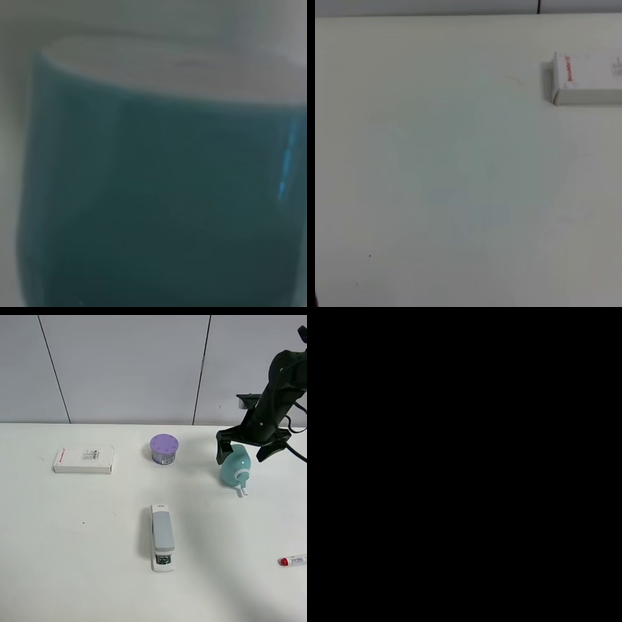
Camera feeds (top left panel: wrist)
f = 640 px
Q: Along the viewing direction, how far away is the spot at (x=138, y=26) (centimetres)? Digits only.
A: 18.4
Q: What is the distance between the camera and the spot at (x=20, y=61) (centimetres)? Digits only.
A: 18.7
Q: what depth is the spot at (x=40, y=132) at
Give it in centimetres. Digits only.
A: 18.8
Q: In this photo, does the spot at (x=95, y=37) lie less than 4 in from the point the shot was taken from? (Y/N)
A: N
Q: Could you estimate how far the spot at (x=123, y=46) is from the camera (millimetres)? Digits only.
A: 184
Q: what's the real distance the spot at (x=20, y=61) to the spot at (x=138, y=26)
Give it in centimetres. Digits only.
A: 3.6
